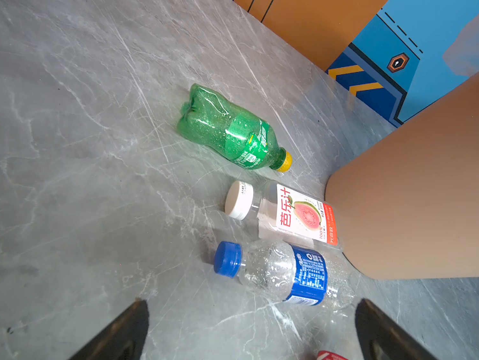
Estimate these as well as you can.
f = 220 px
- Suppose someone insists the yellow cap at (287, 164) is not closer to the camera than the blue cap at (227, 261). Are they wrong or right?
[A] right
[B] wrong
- A
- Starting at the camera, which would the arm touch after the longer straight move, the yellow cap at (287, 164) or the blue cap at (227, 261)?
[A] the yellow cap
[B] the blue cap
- A
